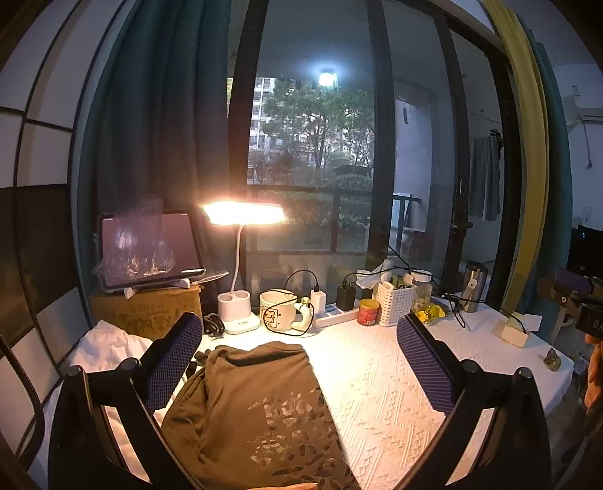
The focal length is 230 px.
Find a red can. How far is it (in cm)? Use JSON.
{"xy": [368, 312], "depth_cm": 59.4}
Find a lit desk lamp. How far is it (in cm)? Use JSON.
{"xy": [243, 215], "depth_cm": 43.2}
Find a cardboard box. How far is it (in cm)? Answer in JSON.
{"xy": [147, 309], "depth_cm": 40.3}
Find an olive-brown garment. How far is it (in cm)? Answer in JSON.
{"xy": [256, 411], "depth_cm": 29.0}
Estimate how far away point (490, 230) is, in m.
1.423
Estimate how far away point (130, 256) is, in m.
0.330
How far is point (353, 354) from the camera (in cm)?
48.0
